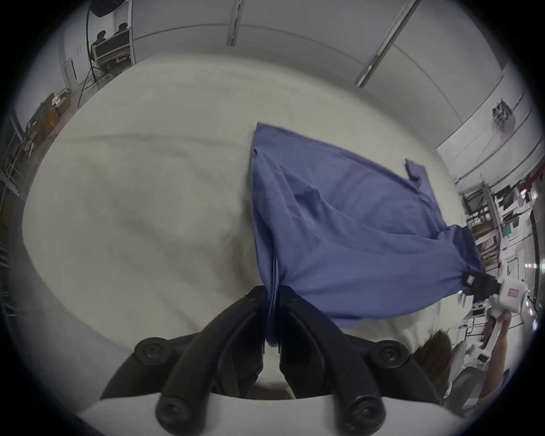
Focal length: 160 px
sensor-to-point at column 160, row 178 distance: 7.0 inches
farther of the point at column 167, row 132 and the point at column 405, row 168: the point at column 405, row 168
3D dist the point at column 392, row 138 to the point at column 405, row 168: 5.7 inches
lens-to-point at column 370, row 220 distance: 8.5 inches
